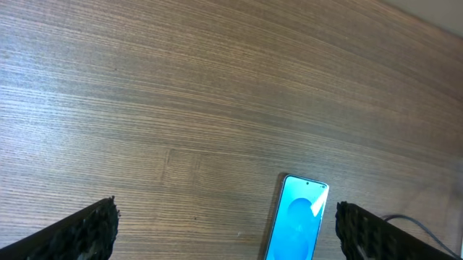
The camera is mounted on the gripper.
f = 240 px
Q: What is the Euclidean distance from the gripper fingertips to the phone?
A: Around 24.8 cm
